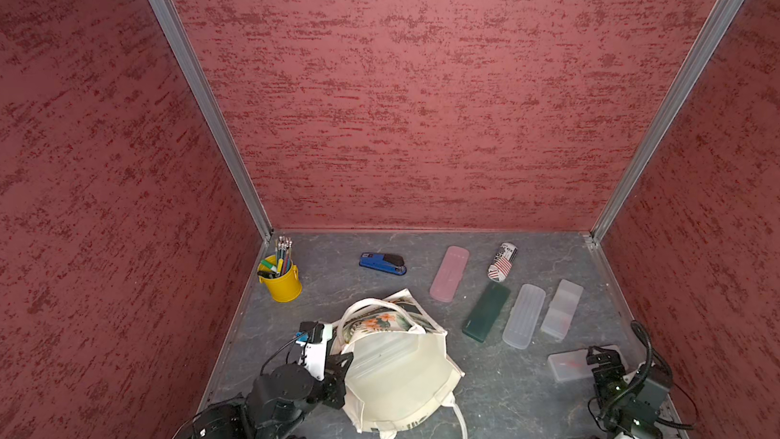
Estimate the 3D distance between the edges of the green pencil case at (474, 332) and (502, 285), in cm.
18.4
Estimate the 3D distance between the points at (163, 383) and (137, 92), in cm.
61.0
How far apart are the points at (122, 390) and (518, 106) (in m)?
1.083
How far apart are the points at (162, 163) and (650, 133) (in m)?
1.226
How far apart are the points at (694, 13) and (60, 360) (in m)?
1.380
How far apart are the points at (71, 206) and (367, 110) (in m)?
0.637
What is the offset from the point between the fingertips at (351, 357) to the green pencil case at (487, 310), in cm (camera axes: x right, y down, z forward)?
33.7, -4.3, 36.6
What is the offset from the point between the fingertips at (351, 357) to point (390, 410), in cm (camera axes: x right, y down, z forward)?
6.6, 14.6, 10.6
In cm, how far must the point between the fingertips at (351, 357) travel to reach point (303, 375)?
19.3
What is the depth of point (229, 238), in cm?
104.2
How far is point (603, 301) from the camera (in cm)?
106.3
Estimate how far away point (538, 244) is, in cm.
120.1
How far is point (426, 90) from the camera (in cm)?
87.2
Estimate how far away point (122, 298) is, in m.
0.661
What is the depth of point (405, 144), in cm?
99.2
